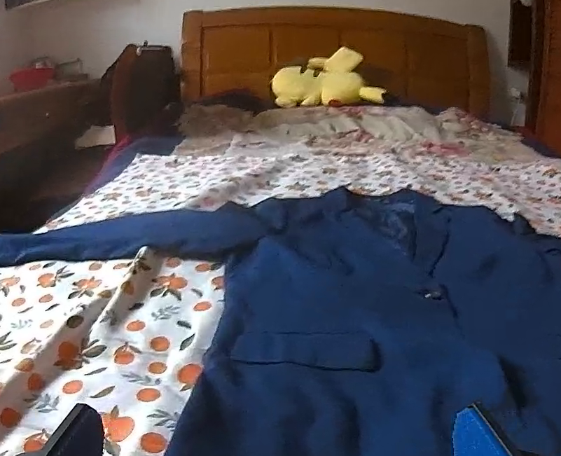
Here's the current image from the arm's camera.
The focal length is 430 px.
Query: Are the camera and the surface at column 406, row 286 separated by more than 30cm?
a: No
b: Yes
Result: b
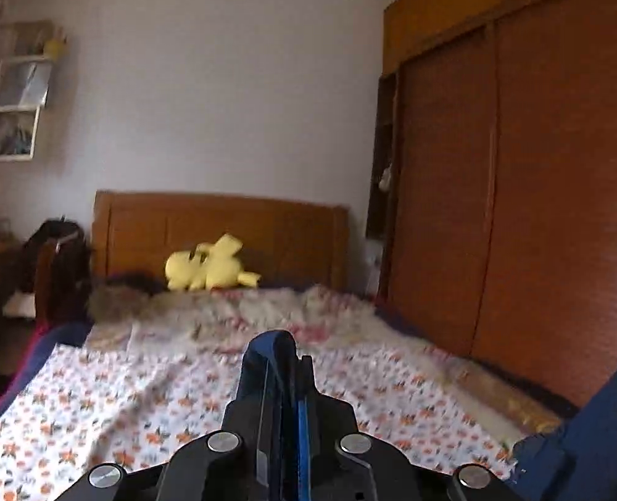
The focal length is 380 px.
Query: Are the camera and the surface at column 111, row 64 separated by more than 400cm?
a: Yes
b: No
Result: b
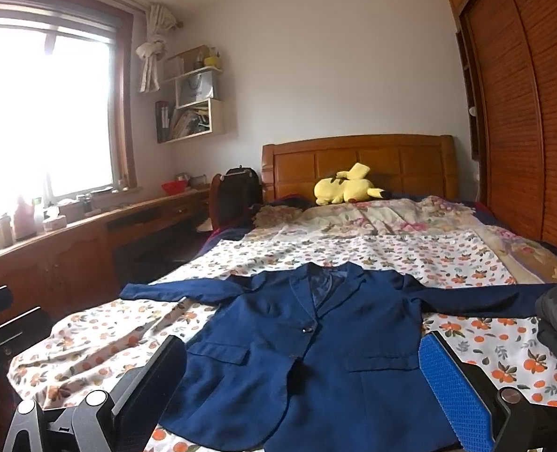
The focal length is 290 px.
Query: Are the camera and the surface at column 225, row 25 separated by more than 150cm?
a: No
b: Yes
Result: b
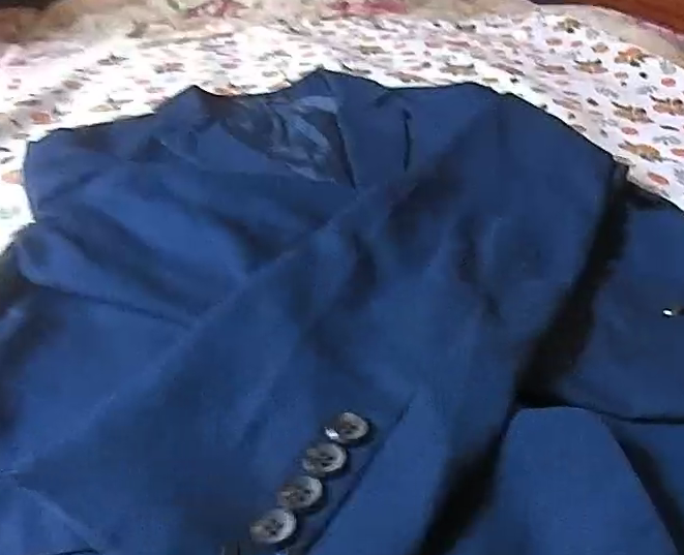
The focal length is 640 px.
Query: Are the camera and the surface at column 198, row 45 separated by more than 200cm?
a: Yes
b: No
Result: b
